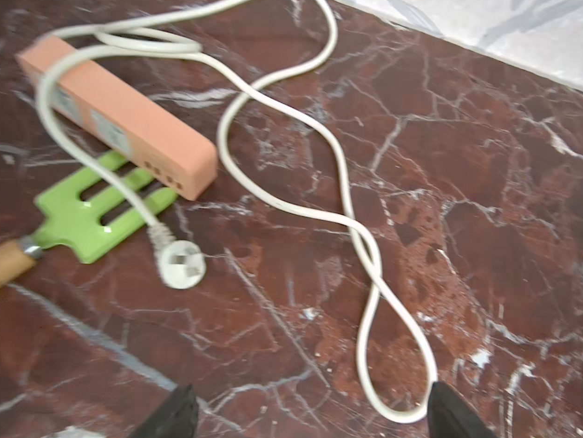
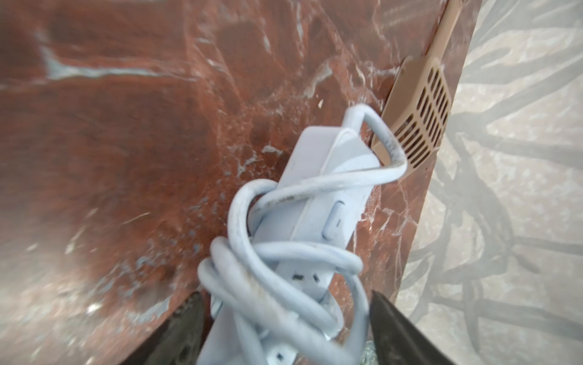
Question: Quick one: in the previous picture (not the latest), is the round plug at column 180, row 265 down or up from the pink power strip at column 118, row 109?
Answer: Down

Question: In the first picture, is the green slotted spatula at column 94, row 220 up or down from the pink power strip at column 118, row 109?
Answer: Down

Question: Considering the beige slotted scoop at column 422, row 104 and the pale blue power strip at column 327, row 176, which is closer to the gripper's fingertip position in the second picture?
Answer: The pale blue power strip

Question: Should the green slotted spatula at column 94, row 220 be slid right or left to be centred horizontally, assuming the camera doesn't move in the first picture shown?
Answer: Right

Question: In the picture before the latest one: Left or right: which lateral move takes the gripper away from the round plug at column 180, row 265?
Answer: Right

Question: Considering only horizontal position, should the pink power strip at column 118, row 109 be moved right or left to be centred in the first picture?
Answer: Right

